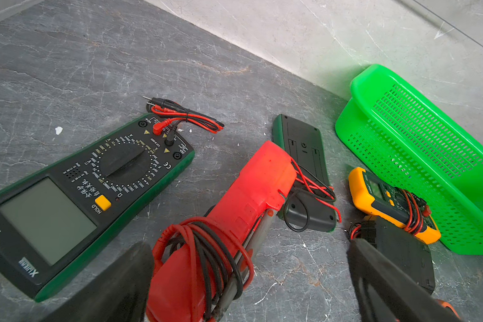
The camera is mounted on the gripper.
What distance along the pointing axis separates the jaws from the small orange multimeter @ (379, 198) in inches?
6.9 inches
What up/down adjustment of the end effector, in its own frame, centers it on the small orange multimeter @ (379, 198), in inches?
5.1 inches down
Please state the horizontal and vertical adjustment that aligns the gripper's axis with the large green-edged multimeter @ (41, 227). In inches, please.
6.5 inches left, 1.8 inches down
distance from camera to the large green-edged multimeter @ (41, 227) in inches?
6.5 inches
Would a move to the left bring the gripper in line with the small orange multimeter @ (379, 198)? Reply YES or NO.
NO
